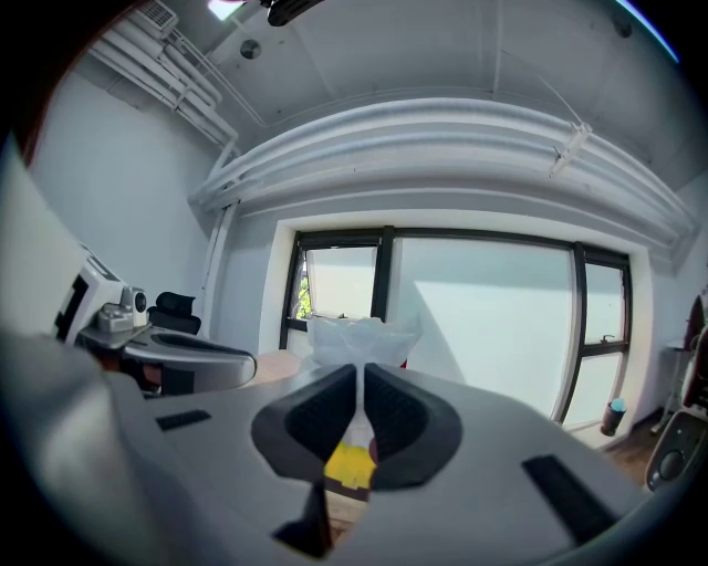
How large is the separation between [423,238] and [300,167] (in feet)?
3.43

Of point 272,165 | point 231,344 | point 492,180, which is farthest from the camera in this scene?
point 231,344

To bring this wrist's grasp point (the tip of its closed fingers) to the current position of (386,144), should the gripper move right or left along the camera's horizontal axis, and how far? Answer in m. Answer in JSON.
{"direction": "right", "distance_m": 0.161}

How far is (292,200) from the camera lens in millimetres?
1368

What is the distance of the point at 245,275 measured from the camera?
1414 millimetres

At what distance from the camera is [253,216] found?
1554 millimetres

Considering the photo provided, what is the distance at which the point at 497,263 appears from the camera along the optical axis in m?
1.04

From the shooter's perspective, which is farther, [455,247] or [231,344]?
[231,344]

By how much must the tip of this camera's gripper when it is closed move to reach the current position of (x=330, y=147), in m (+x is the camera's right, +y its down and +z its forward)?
(-0.163, -0.866, 0.741)

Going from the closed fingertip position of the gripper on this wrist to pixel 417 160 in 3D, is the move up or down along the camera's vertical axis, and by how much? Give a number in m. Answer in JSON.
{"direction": "up", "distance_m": 0.755}

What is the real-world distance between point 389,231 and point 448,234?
458 mm

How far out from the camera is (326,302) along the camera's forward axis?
64.09 inches

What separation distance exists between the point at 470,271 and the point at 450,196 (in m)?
0.56

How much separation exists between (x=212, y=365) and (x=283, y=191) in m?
1.62

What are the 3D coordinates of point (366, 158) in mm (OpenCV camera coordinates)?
(50, -716, 844)

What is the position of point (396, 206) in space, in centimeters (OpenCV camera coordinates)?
(25.1, -49.3, 102.4)

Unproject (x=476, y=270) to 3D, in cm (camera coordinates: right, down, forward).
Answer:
(87.9, -8.2, 109.2)

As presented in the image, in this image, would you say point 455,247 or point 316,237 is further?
point 316,237

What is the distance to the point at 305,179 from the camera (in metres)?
1.12

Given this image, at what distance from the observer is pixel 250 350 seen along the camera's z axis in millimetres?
1242

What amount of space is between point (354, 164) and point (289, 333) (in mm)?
1504

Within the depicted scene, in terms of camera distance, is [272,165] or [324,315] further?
[324,315]

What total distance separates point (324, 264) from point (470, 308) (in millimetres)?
1353

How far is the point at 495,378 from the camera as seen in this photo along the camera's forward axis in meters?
0.93

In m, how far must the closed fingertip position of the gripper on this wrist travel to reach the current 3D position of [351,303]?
1.43

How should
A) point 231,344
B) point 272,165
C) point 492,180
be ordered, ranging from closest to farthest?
point 492,180
point 272,165
point 231,344

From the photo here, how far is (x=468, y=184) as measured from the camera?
0.88 meters
